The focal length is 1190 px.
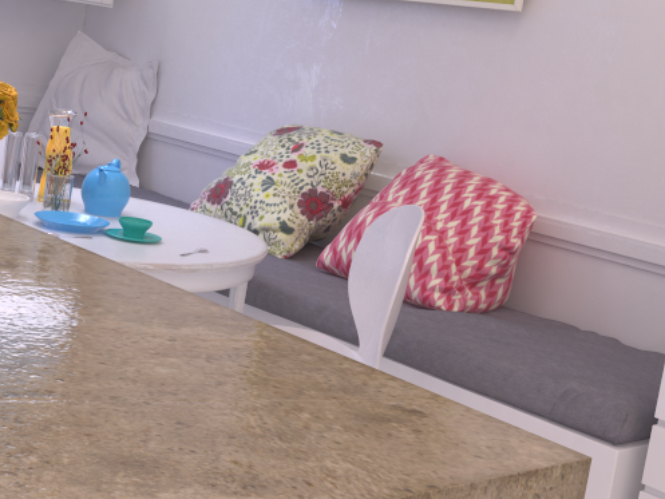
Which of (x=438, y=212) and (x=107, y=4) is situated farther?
(x=107, y=4)

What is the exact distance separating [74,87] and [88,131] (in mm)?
238

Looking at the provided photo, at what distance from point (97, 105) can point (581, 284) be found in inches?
95.7

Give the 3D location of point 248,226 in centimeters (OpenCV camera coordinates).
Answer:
(-28, -8, 400)

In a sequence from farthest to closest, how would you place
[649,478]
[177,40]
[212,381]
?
[177,40]
[649,478]
[212,381]

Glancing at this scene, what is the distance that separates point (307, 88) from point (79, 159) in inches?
47.1

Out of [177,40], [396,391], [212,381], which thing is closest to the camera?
[212,381]

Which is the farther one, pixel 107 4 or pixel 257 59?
pixel 107 4

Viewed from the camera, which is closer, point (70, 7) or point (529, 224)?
point (529, 224)

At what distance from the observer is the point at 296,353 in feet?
4.18

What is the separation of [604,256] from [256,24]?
180cm

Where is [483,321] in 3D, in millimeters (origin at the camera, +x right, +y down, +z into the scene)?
(422, 201, 3415)

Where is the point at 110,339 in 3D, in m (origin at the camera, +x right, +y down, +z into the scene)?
(-0.23, 0.09, 1.20)

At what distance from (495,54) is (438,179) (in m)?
0.51

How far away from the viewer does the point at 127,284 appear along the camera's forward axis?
1464mm

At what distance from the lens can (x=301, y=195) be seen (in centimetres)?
401

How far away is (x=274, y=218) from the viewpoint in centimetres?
394

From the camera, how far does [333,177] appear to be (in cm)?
402

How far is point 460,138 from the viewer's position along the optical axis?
13.2 feet

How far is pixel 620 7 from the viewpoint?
11.8ft

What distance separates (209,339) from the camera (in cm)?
127

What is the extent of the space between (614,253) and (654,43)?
63cm

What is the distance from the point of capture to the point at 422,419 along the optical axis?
1117mm
